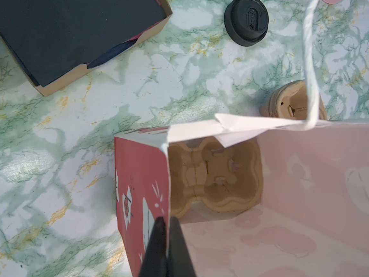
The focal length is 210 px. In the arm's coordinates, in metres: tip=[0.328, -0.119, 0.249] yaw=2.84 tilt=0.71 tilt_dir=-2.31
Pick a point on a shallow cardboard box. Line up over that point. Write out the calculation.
Shallow cardboard box: pixel (162, 22)
Where the gripper would land: (141, 207)
Offset right in the picture ≈ 0.070 m
Offset up in the picture ≈ 0.207 m
Picture right, in the arm's axes = (cos(yaw), sin(yaw)) = (cos(2.84), sin(2.84)) = (-0.955, 0.297)
Picture up, in the arm's axes = (-sin(yaw), cos(yaw)) = (-0.297, -0.955)
Move = offset right * picture right + offset up * picture up = 0.070 * (-0.955, 0.297) + 0.207 * (-0.297, -0.955) = (-0.128, -0.177) m
Target = tip + move = (0.328, -0.119) + (-0.128, -0.177) = (0.200, -0.296) m
Length of the move = sqrt((-0.128)^2 + (-0.177)^2) = 0.218 m
Lined up before the move (within 0.02 m)? 0.218 >= 0.02, so no
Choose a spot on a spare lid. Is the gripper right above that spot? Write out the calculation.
Spare lid: pixel (246, 20)
Where the gripper would land: (141, 207)
Offset right in the picture ≈ 0.240 m
Offset up in the picture ≈ 0.249 m
Picture right, in the arm's axes = (cos(yaw), sin(yaw)) = (cos(2.84), sin(2.84)) = (-0.955, 0.297)
Picture up, in the arm's axes = (-sin(yaw), cos(yaw)) = (-0.297, -0.955)
Move = offset right * picture right + offset up * picture up = 0.240 * (-0.955, 0.297) + 0.249 * (-0.297, -0.955) = (-0.303, -0.167) m
Target = tip + move = (0.328, -0.119) + (-0.303, -0.167) = (0.025, -0.286) m
Length of the move = sqrt((-0.303)^2 + (-0.167)^2) = 0.346 m
Lined up (within 0.02 m)? 0.346 >= 0.02, so no
